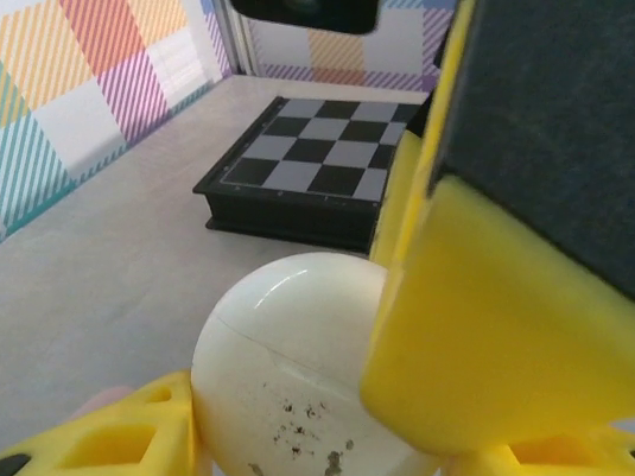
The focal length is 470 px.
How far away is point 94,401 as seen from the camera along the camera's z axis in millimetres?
276

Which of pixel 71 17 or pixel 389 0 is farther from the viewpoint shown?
pixel 389 0

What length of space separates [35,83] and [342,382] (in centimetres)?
54.2

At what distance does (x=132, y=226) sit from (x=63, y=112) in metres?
0.184

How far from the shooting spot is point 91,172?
0.564 metres

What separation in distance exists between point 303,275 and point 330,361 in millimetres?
15

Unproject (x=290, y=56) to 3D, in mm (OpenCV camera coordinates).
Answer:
(-43, -285, 725)

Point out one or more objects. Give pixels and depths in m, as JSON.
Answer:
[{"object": "charging case", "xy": [296, 382], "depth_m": 0.073}, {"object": "chessboard", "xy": [308, 163], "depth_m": 0.408}]

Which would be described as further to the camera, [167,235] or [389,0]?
[389,0]

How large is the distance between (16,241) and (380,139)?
36.3cm

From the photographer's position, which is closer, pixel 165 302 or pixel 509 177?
pixel 509 177

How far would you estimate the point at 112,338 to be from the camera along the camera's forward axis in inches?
13.50

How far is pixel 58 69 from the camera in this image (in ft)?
1.651

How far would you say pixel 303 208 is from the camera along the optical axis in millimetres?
366

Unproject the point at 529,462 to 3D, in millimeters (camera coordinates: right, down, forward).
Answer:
(30, 32, 65)

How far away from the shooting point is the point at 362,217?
0.351m

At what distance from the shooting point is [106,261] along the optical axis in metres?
0.409

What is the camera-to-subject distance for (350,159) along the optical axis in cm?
40.2
